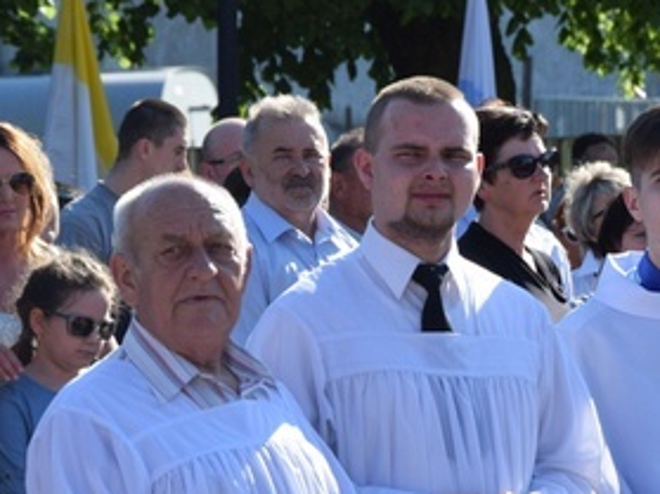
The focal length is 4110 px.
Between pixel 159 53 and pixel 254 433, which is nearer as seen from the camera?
pixel 254 433

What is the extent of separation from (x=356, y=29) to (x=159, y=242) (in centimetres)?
2179

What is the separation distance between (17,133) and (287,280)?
0.92 metres

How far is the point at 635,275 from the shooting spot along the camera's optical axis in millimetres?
8912

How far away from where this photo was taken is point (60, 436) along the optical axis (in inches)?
283

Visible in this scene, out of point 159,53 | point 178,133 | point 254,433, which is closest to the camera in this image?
point 254,433

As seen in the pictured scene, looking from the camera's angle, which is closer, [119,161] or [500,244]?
[500,244]

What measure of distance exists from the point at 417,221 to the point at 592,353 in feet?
2.11

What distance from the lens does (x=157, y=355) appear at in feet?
24.4

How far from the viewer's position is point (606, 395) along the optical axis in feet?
29.1

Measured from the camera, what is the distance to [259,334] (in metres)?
8.47

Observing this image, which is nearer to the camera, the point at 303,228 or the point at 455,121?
the point at 455,121

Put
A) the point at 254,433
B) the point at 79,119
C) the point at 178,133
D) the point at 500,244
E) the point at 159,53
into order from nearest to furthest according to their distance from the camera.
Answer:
the point at 254,433
the point at 500,244
the point at 178,133
the point at 79,119
the point at 159,53

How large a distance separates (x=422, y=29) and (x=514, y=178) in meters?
18.5

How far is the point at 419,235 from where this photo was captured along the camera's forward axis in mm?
8486

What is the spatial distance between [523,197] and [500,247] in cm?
22

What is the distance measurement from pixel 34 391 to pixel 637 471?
3.43m

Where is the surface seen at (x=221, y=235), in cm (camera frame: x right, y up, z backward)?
(-20, 2, -749)

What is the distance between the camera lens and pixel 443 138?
8501 millimetres

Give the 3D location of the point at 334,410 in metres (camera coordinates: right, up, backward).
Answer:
(0.01, -0.33, -8.35)

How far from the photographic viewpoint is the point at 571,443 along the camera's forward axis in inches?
333

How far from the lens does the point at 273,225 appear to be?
12054 millimetres

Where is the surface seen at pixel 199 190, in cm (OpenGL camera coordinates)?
(-24, 10, -754)
